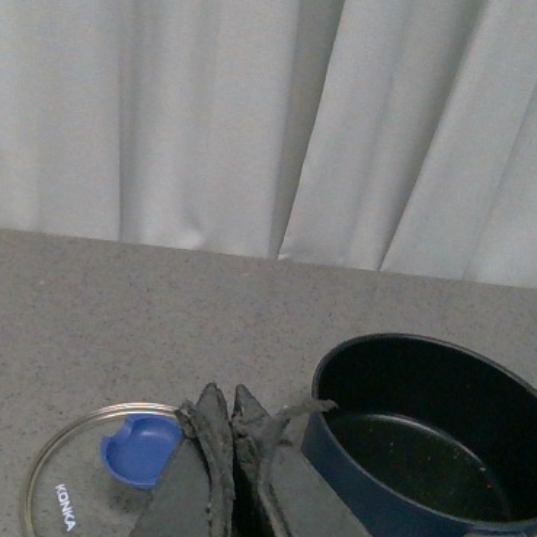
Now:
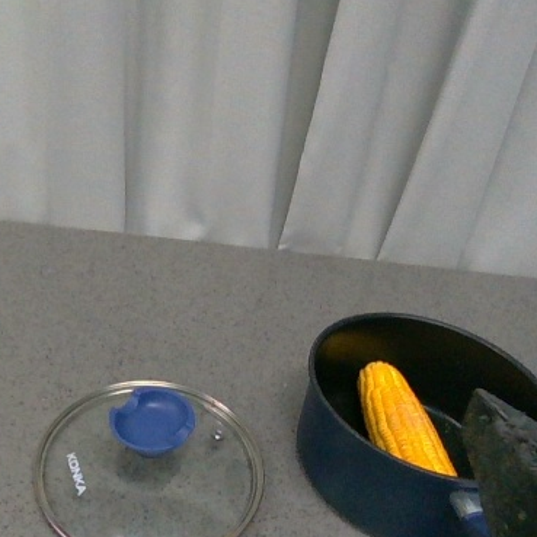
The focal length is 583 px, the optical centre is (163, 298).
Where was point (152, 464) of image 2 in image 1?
[145, 495]
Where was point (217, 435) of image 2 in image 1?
hidden
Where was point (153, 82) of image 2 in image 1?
[149, 86]
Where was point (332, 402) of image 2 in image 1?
[335, 429]
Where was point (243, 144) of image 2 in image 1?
[243, 151]
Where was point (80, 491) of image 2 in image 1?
[70, 526]
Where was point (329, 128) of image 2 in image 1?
[332, 135]
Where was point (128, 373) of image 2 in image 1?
[122, 393]
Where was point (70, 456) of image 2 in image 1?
[59, 487]
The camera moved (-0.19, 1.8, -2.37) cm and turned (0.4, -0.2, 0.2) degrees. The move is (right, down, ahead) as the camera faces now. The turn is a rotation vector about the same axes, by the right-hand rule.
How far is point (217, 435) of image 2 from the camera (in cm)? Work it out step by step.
Match in image 1: hidden, so can't triangulate
Depth by eye ≈ 46.8 cm
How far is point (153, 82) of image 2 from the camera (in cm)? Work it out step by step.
Match in image 1: (149, 86)
Lens distortion: small
Corrected for the turn = (149, 86) rotated by (-0.4, 0.2, -0.2) degrees = (150, 91)
Shift in y = 91 - 82 = 9 px, too small to triangulate
Depth by eye ≈ 65.3 cm
